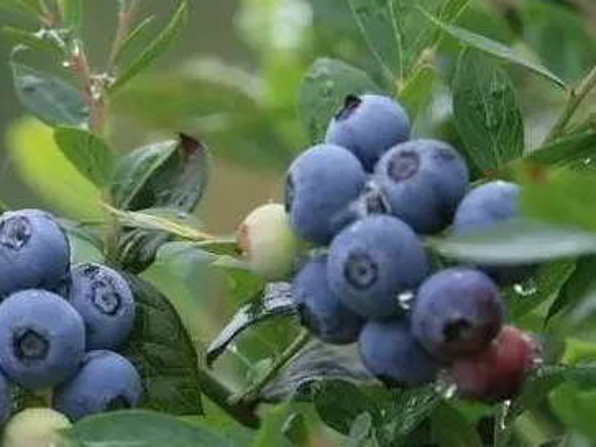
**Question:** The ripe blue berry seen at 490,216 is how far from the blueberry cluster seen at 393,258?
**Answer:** 1.6 cm

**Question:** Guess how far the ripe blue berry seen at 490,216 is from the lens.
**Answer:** 38.4 cm

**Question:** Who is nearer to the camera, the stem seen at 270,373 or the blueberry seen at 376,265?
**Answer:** the blueberry

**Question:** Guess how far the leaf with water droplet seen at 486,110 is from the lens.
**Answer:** 46.2 cm

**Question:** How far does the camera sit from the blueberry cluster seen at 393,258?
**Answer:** 38.9 cm

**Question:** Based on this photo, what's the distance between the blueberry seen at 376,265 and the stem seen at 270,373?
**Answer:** 8.5 cm

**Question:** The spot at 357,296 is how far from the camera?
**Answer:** 39.5 cm

